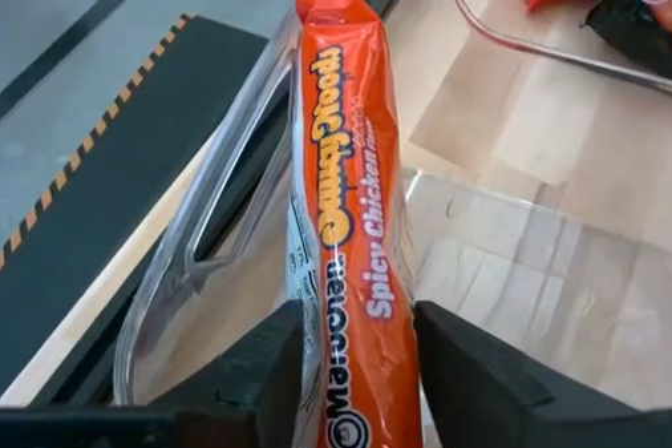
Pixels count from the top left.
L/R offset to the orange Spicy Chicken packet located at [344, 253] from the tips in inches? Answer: left 0.2
